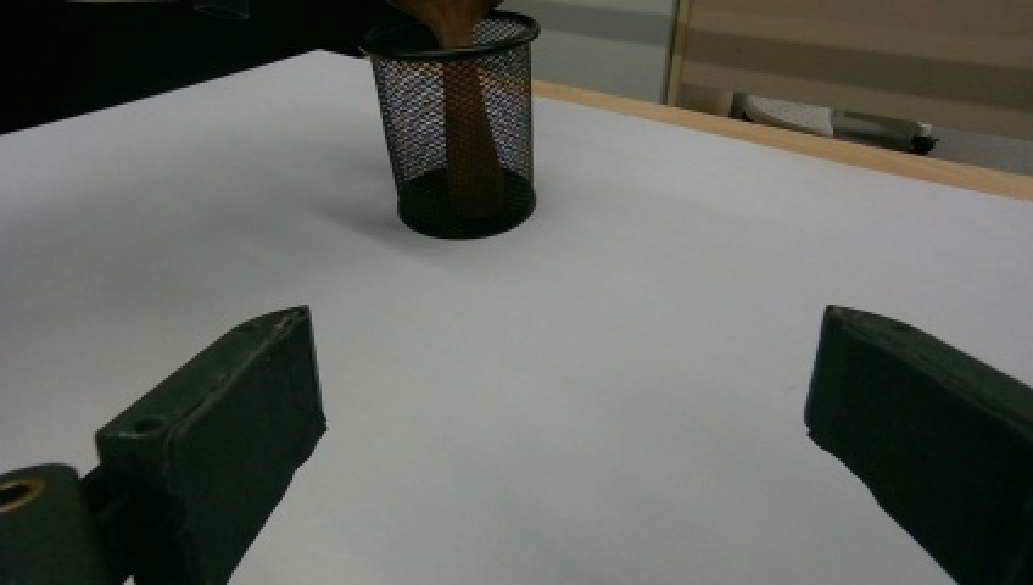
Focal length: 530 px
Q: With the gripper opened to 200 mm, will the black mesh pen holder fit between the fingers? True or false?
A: True
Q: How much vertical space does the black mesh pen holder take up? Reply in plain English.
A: Its top is 97 mm up.
